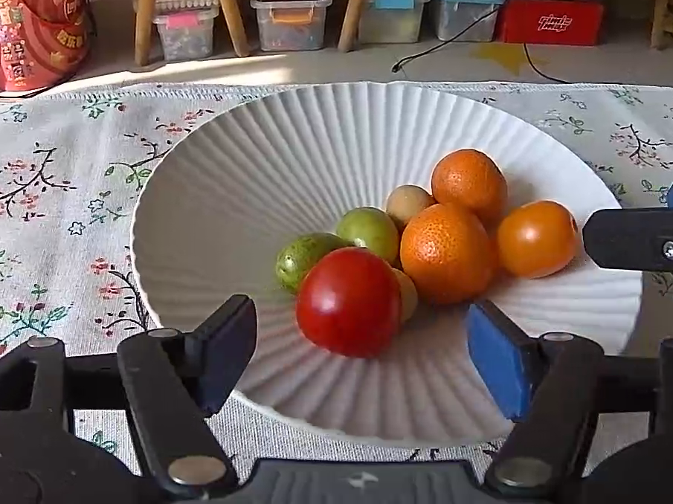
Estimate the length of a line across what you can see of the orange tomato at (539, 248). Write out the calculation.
Actual size ≈ 3.0 cm
Endpoints: (527, 204), (547, 275)
Apparent size = sqrt((547 - 527)^2 + (275 - 204)^2) = 74 px
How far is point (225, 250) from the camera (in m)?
0.22
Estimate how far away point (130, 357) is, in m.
0.09
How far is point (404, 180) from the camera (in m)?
0.28
